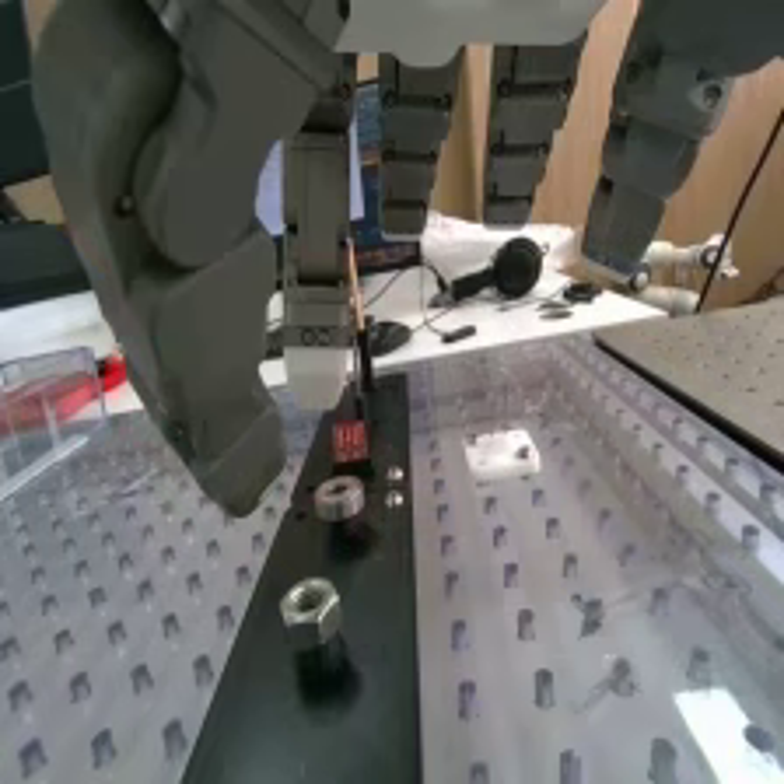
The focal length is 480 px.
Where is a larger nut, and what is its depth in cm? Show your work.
Location: (313, 614)
Endpoints: (284, 622), (337, 604)
Apparent size = √((337 − 284)² + (622 − 604)²) = 56 px
Physical size ≈ 1.7 cm
Depth = focal length × physical size ÷ apparent size = 480 × 1.7 ÷ 56 = 14.6 cm
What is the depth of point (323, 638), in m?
0.15
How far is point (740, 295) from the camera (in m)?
2.65
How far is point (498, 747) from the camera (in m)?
0.14
